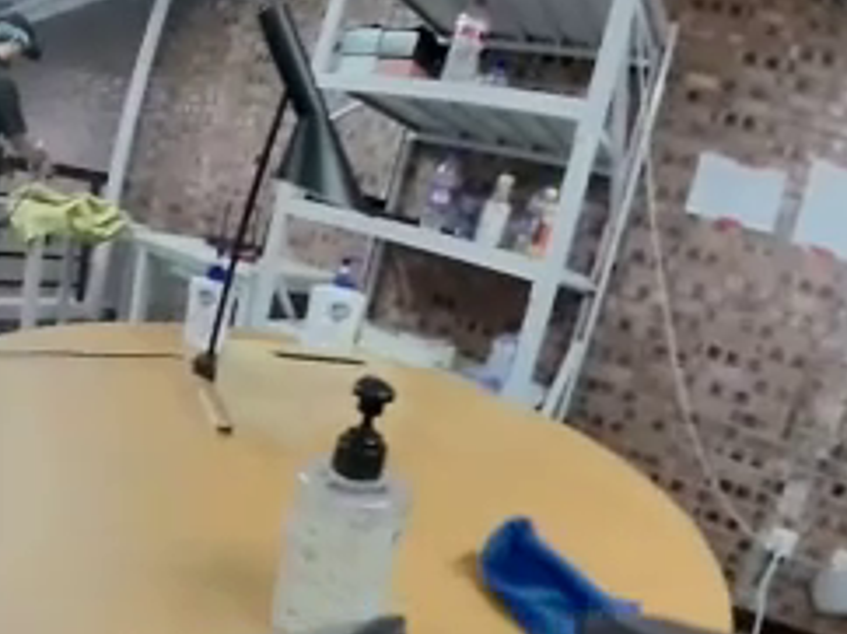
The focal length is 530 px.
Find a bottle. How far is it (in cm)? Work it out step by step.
Location: (351, 509)
Edges: (296, 498), (402, 518)
Apparent span = √((402 - 296)² + (518 - 498)²) = 108 px
Physical span ≈ 6.1 cm
Distance = focal length × physical span / apparent span = 530 × 6.1 / 108 = 29.9 cm
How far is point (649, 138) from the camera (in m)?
1.639
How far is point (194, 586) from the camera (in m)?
0.318
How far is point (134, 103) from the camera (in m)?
2.757
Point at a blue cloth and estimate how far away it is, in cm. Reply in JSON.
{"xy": [523, 569], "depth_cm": 39.9}
